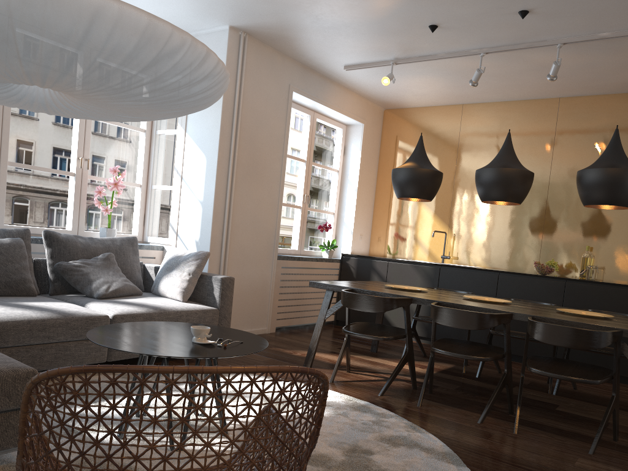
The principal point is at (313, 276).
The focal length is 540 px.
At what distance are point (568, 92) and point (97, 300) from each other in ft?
16.3

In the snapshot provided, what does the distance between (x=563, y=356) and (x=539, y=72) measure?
2.71m

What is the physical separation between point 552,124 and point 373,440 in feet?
14.9

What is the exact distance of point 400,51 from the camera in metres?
4.94

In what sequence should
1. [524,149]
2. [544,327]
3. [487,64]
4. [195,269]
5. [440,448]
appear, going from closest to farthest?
[440,448] → [544,327] → [195,269] → [487,64] → [524,149]

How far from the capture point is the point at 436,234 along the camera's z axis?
661 centimetres

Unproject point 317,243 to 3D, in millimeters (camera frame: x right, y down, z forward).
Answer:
(331, -3252, 53244)

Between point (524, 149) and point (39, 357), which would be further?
point (524, 149)

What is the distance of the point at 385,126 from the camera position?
7.03 m

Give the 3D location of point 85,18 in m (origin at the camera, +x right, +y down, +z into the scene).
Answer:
(-0.66, -0.75, 1.57)

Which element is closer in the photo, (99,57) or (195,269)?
(99,57)

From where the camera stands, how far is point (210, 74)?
2021 millimetres

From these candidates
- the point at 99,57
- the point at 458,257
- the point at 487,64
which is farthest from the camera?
the point at 458,257

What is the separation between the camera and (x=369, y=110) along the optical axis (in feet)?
22.2

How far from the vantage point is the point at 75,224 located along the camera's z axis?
4790 millimetres

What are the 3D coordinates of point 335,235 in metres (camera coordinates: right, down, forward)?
(0.27, -0.51, 6.89)

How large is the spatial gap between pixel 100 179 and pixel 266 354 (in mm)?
2214

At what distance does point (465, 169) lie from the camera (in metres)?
6.41

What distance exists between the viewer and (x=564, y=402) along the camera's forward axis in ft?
13.1

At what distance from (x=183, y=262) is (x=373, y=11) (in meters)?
2.43

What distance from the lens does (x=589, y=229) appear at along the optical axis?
5.64 m

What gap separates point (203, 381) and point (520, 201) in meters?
3.37

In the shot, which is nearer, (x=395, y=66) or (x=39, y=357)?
(x=39, y=357)
